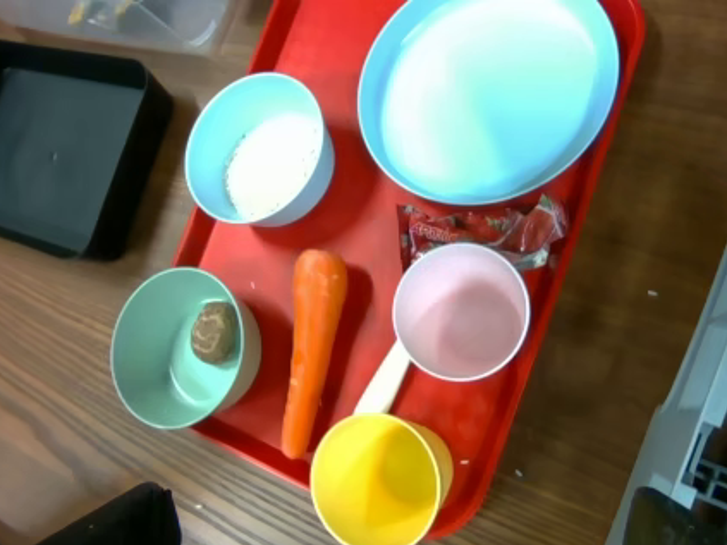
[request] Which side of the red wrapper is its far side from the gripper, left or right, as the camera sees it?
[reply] right
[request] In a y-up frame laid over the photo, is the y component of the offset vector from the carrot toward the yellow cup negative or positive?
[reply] negative
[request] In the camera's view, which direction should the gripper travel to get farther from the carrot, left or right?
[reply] right
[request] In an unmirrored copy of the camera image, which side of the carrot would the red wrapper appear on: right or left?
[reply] right
